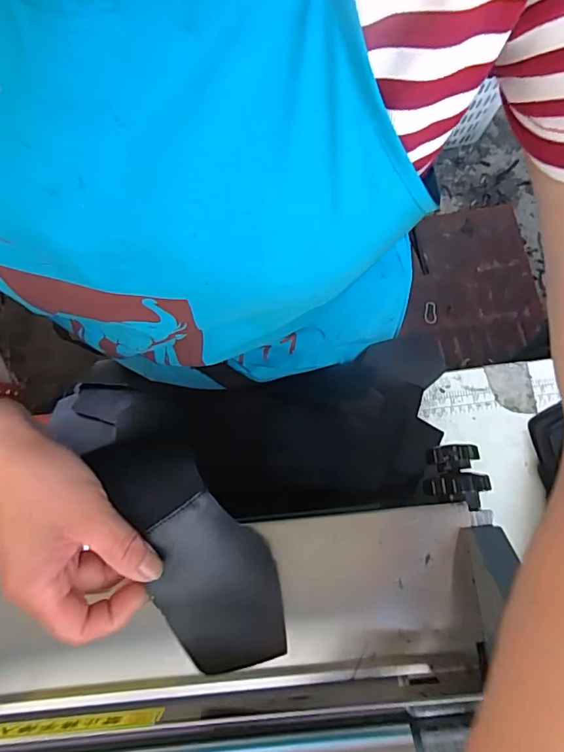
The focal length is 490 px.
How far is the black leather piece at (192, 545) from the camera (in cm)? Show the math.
Edges: (137, 438), (248, 667)
Physical size ≈ 15.7 cm
Apparent size = √((248 - 137)² + (667 - 438)²) = 254 px
Depth = focal length × physical size / apparent size = 490 × 15.7 / 254 = 30.3 cm
